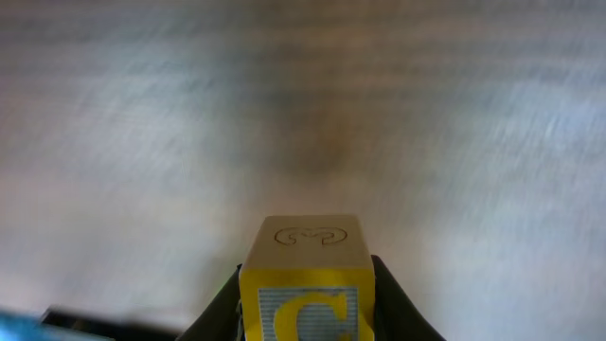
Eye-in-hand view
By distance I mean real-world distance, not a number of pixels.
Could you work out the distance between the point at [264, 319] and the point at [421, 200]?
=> 6.5 centimeters
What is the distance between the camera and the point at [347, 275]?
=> 7.0 centimeters
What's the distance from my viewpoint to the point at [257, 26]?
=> 7.3 centimeters
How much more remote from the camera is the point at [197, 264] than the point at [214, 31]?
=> 10.7 centimeters
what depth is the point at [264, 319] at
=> 7.3 centimeters
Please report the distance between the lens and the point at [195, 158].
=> 11.2 centimeters
